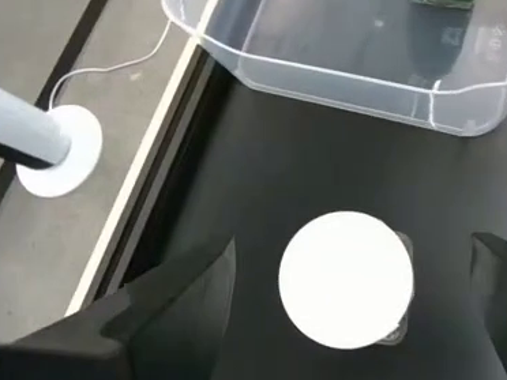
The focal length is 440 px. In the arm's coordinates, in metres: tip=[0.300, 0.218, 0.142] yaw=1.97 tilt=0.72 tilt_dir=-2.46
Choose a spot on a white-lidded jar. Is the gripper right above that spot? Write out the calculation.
White-lidded jar: at (348, 281)
Going straight down, the gripper lands at: (372, 269)
Error right in the image ≈ -0.008 m
Error up in the image ≈ -0.003 m
Image right, in the arm's axes = (cos(yaw), sin(yaw)) = (cos(1.97), sin(1.97)) = (-0.389, 0.921)
Image up, in the arm's axes = (-sin(yaw), cos(yaw)) = (-0.921, -0.389)
Move = error right × image right + error up × image up = -0.008 × (-0.389, 0.921) + (-0.003) × (-0.921, -0.389) = (0.006, -0.006) m
Target = tip + move = (0.300, 0.218) + (0.006, -0.006) = (0.306, 0.212) m
Length of the move = √(0.006² + (-0.006)²) = 0.008 m
Lined up (within 0.02 m)? 0.008 < 0.02, so yes
